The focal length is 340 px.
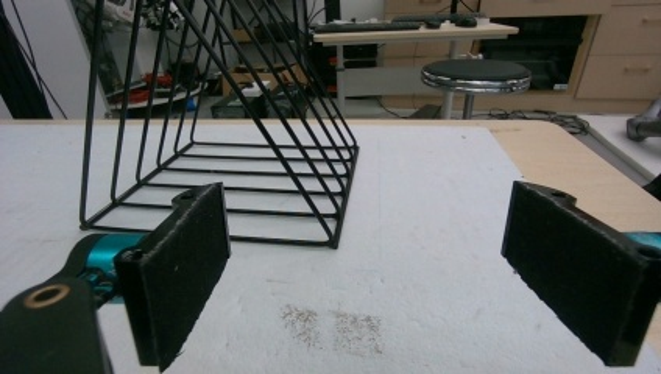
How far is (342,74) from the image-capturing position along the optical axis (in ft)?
5.815

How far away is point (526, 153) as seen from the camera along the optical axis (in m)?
0.375

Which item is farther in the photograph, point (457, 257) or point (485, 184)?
point (485, 184)

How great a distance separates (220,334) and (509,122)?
0.452 m

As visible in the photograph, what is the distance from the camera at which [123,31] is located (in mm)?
2554

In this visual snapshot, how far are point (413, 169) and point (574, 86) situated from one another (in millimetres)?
2588

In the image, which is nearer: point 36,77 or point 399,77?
point 36,77

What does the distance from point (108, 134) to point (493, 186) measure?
1.474ft

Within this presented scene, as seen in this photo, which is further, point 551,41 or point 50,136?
point 551,41

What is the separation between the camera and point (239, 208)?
269 mm

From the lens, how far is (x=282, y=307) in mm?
181

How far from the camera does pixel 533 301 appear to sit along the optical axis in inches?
6.96

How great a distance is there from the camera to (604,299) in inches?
2.70

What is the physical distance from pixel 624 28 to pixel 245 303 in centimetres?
278.7

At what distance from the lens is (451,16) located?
5.213 ft

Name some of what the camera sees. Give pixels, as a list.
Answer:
- wire rack (226,147)

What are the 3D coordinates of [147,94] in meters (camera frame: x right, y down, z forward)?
(-1.491, -0.749, 2.742)

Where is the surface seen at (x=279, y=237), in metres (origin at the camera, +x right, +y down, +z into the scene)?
(-0.035, 0.035, 0.233)
